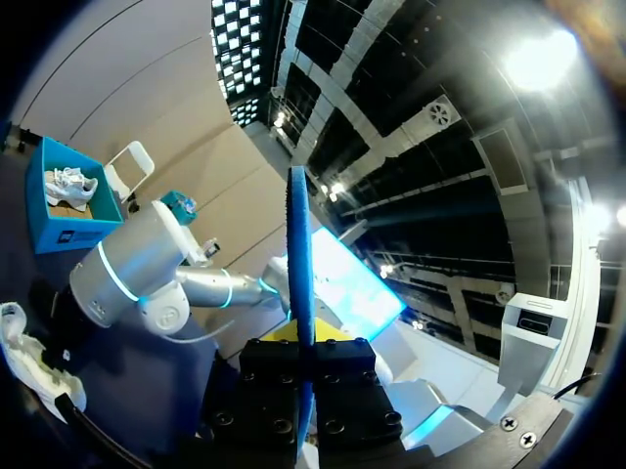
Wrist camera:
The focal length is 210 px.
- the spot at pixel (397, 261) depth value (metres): 7.05
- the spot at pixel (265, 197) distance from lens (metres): 2.24
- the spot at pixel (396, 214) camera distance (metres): 5.90
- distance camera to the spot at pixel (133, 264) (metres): 0.18
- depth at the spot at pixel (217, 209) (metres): 2.13
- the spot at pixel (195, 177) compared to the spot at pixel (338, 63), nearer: spot at pixel (195, 177)
